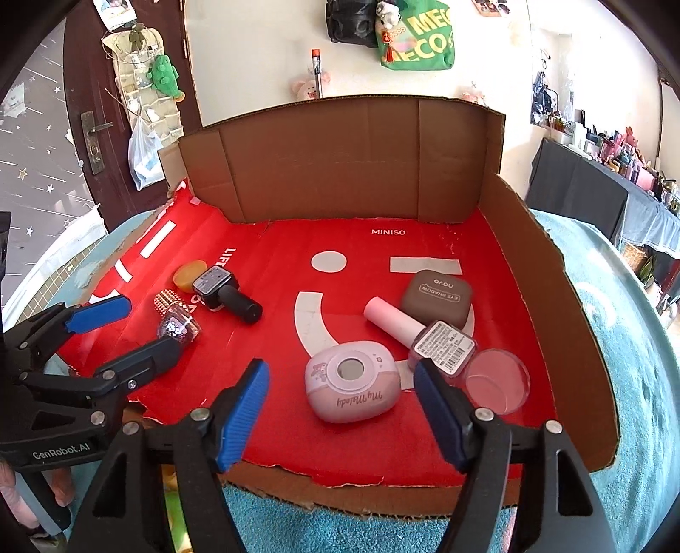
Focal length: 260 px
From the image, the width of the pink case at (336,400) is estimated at 5 centimetres.
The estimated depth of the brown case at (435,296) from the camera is 17 centimetres.
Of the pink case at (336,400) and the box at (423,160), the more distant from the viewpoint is the box.
